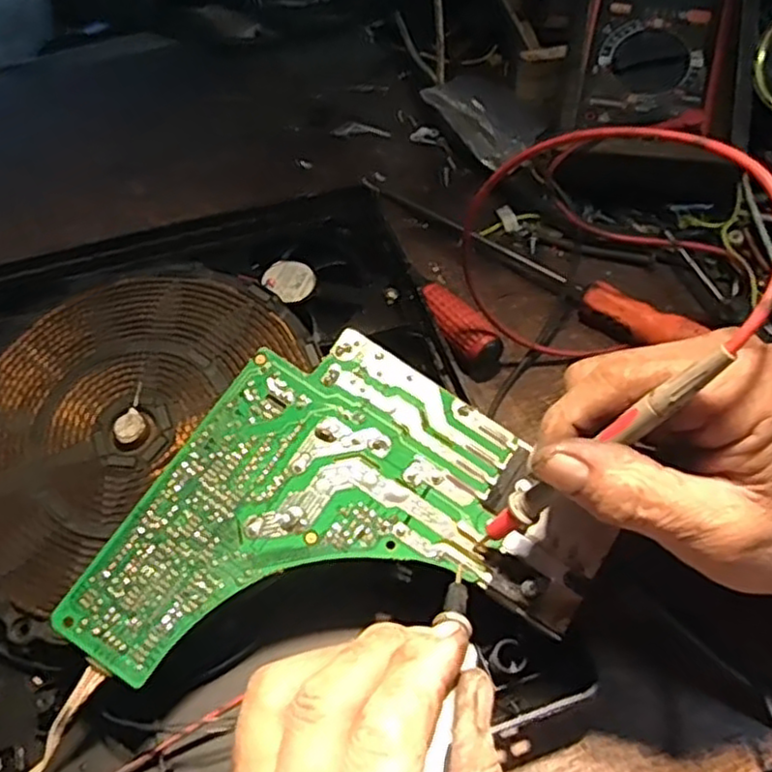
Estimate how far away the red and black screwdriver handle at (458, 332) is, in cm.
38.8
